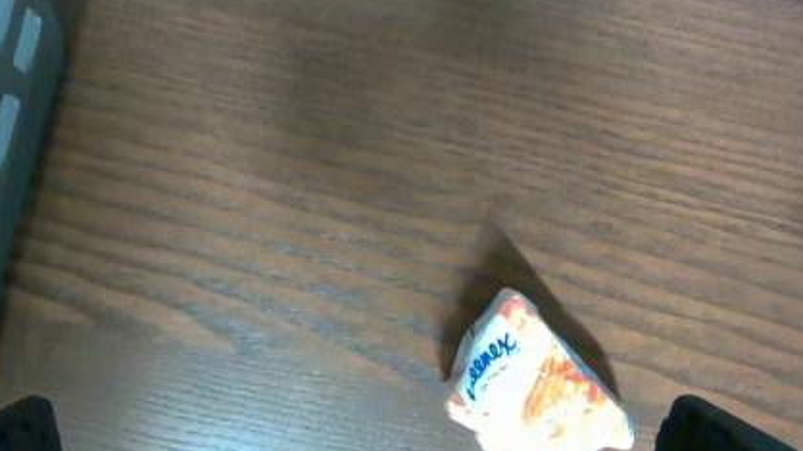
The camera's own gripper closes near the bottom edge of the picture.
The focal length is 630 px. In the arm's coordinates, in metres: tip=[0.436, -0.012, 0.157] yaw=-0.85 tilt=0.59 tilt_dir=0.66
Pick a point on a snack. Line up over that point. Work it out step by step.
Snack: pixel (540, 411)
Going straight down, the gripper lands at: (339, 345)
Error right in the image ≈ 0.069 m
Error up in the image ≈ -0.020 m
Image right, in the arm's axes = (cos(yaw), sin(yaw)) = (cos(-0.85), sin(-0.85)) = (0.660, -0.751)
Image up, in the arm's axes = (-sin(yaw), cos(yaw)) = (0.751, 0.660)
Move = error right · image right + error up · image up = 0.069 · (0.660, -0.751) + (-0.020) · (0.751, 0.660) = (0.031, -0.065) m
New position = tip + move = (0.436, -0.012) + (0.031, -0.065) = (0.467, -0.077) m
Distance to move = √(0.031² + (-0.065)²) = 0.072 m
Lined up before the move (within 0.02 m)? 0.072 ≥ 0.02, so no
